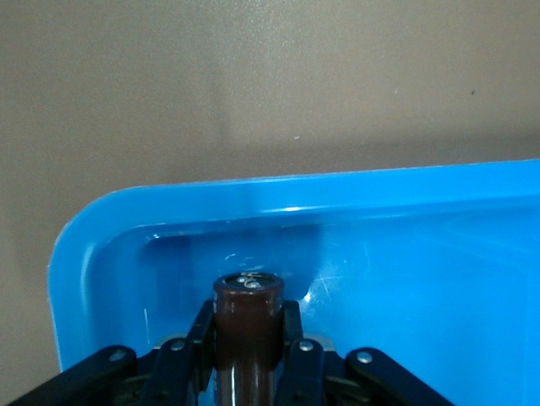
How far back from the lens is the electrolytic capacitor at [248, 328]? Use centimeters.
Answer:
12.2 centimeters
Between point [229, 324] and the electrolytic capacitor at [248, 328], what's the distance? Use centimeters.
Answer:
0.7 centimeters
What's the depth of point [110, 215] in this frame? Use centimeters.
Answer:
11.7 centimeters
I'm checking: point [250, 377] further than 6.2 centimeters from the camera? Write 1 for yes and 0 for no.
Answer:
1
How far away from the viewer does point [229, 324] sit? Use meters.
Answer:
0.124 meters
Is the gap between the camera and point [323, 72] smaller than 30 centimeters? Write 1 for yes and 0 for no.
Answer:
1
